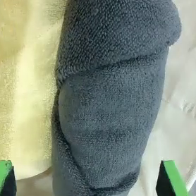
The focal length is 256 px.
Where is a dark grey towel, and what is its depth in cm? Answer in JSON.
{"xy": [110, 86], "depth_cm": 15.5}
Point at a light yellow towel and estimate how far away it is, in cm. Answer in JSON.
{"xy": [22, 71], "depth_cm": 17.7}
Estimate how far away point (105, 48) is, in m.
0.146
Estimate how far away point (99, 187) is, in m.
0.191
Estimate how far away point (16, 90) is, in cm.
18.2
